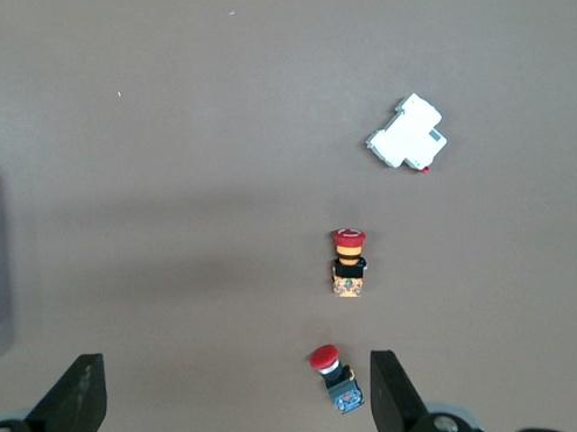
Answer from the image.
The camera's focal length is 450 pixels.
Compute the depth of the point at (415,363) in camera coordinates. Give it in cm. Just the number.
59.3
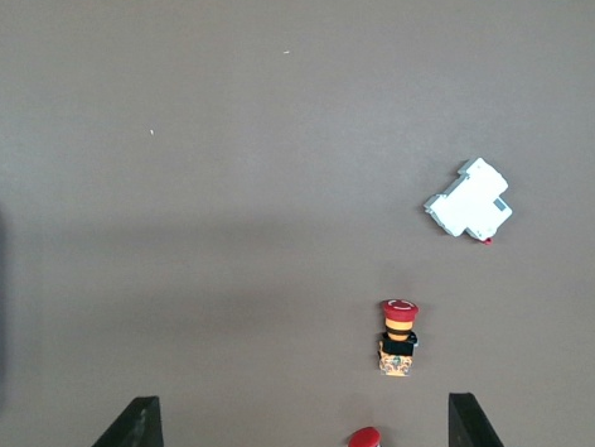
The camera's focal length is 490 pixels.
Compute the depth of the point at (449,197) in camera coordinates. Give it in cm. Just the number.
49.2
